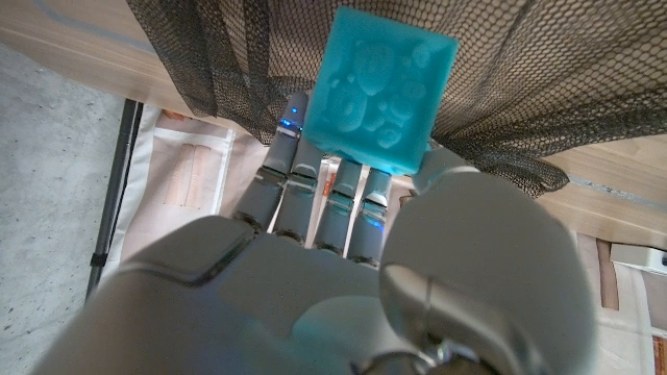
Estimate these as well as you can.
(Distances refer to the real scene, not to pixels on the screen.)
Input: Quick check: how far is point (207,49) from point (589,150)?
Output: distance from point (207,49) to point (589,150) is roughly 38.1 cm
Input: Quick check: how far is point (593,216) from point (592,49)?
Output: distance from point (593,216) to point (592,49) is roughly 44.8 cm
Input: Quick check: how far is point (594,85) from point (90,95)?
Output: distance from point (594,85) to point (90,95) is roughly 81.6 cm
Input: Which one is closer to the lens, point (207,49) or point (593,216), in this image?
Output: Between point (593,216) and point (207,49), the nearer to the camera turns out to be point (207,49).
Input: Is point (594,85) nearer than 9 cm to the camera or not?
Output: no
